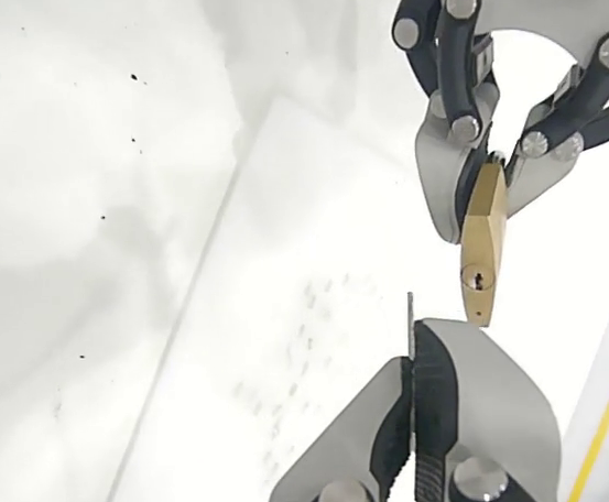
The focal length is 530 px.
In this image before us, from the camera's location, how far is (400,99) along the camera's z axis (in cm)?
30.8

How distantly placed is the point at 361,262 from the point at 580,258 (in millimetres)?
217

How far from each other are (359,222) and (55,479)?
0.211 m

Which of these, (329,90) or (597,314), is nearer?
(329,90)

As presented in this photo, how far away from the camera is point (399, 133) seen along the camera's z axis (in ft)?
1.021

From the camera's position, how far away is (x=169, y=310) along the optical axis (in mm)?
275

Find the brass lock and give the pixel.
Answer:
[482,251]

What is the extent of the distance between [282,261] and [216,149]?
0.064m

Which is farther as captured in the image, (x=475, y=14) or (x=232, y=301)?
(x=232, y=301)

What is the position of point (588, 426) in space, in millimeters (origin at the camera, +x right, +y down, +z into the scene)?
(1082, 647, 1780)

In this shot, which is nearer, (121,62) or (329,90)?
(121,62)

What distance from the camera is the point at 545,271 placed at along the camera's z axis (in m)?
0.395

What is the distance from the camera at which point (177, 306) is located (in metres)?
0.277

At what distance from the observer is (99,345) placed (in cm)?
26.5

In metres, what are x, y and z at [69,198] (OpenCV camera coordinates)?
(-0.100, -0.022, 0.250)

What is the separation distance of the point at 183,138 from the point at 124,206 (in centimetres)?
4.1

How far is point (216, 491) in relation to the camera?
11.81 inches

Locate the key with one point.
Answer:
(412, 320)

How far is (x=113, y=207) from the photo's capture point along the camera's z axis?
0.844 feet
